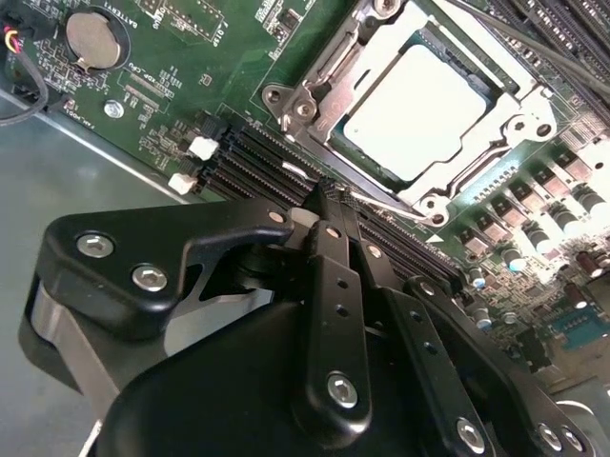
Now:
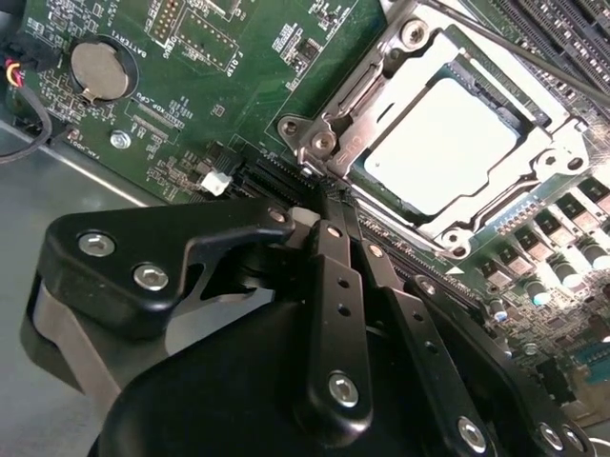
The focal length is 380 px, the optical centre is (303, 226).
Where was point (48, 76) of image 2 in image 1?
[44, 47]
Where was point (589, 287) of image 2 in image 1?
[563, 254]
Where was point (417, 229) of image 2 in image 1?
[396, 196]
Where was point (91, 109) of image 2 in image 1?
[86, 78]
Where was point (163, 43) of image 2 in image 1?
[153, 14]
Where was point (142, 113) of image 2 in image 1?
[134, 83]
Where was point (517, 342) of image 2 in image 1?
[497, 311]
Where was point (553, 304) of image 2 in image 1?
[529, 272]
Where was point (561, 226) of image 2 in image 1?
[533, 192]
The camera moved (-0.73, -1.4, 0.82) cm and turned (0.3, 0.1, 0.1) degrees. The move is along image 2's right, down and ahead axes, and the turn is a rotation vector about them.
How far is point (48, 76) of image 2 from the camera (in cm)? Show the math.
Same point in image 1: (44, 47)
Lens distortion: small
Without the rotation = (44, 47) rotated by (-0.3, -0.1, -0.1) degrees = (43, 50)
Disparity in y = 50 - 76 = -26 px
Pixels from centre = 50 - 226 = -176 px
Depth = (focal length * move down - pixels from centre * move ahead) / disparity = (380 * (-1.4) - (-176) * 0.82) / (-26) = (-532 - (-144.32)) / (-26) = -387.68 / (-26) = 14.9 cm
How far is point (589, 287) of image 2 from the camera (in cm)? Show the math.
Same point in image 1: (563, 254)
Lens distortion: small
Without the rotation = (563, 254) rotated by (-0.3, -0.1, -0.1) degrees = (562, 256)
Disparity in y = 256 - 287 = -31 px
Pixels from centre = 256 - 226 = 30 px
Depth = (focal length * move down - pixels from centre * move ahead) / disparity = (380 * (-1.4) - 30 * 0.82) / (-31) = (-532 - 24.6) / (-31) = -556.6 / (-31) = 18.0 cm
